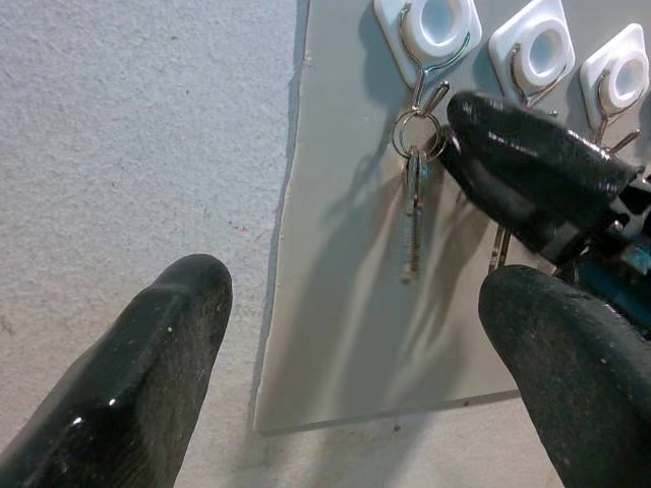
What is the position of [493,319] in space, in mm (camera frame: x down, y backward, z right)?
(19, -96, 38)

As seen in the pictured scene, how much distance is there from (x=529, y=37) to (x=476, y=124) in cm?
5.9

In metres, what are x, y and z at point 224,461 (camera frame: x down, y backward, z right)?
(0.109, -0.202, -0.051)

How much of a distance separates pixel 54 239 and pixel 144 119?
52 millimetres

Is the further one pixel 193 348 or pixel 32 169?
pixel 32 169

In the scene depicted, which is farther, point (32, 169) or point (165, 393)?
point (32, 169)

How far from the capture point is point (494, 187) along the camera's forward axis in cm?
17.0

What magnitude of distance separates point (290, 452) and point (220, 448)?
38mm

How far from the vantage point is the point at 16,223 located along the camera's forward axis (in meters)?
0.14

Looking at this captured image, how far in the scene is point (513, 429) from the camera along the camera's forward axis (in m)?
0.29

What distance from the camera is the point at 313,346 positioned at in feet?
0.65

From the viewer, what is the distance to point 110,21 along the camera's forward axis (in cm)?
13.0

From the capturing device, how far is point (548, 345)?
0.07 meters

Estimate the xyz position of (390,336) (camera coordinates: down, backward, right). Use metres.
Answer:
(0.050, -0.212, 0.032)

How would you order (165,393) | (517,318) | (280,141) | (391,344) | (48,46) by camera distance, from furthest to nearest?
(391,344) > (280,141) > (48,46) > (517,318) > (165,393)

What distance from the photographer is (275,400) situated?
7.87 inches

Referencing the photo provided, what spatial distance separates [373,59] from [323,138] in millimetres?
36

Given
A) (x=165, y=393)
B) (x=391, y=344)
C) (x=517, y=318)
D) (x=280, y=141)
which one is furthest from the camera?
(x=391, y=344)

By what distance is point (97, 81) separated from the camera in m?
0.13

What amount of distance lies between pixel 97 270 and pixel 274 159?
7.8 cm

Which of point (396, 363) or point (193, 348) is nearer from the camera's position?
point (193, 348)

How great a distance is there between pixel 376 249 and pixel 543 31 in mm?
119

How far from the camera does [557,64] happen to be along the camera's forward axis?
0.19 m
